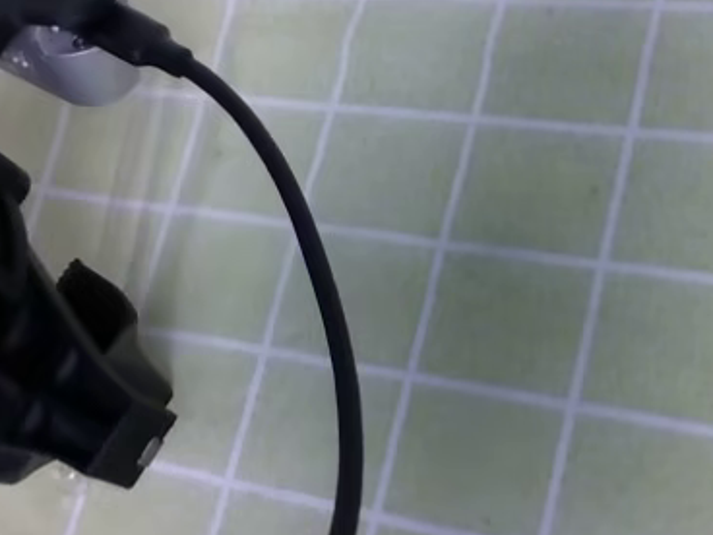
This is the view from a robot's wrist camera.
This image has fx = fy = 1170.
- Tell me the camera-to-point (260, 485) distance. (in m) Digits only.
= 0.331
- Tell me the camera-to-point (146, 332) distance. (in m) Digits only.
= 0.362
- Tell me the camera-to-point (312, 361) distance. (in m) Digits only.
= 0.337
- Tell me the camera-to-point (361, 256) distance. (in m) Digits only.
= 0.342
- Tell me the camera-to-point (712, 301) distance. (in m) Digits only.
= 0.297
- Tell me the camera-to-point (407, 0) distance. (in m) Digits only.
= 0.365
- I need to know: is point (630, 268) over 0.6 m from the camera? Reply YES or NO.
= NO.
